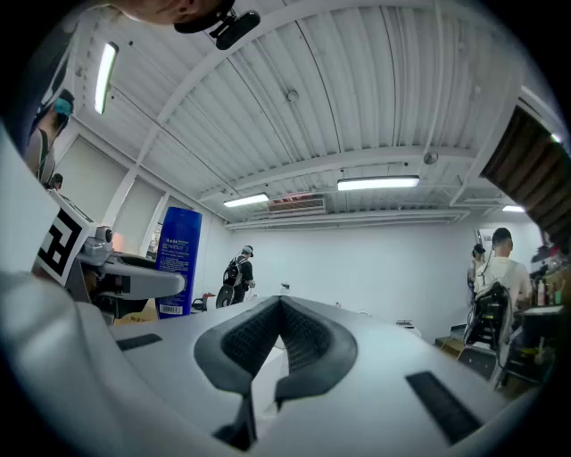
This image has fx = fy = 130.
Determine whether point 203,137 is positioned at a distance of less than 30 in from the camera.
no
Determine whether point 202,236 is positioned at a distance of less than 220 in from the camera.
yes
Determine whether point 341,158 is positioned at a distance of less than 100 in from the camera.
yes
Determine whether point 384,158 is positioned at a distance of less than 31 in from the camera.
no
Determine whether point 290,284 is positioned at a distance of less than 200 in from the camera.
yes
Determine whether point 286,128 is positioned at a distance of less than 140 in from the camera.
yes
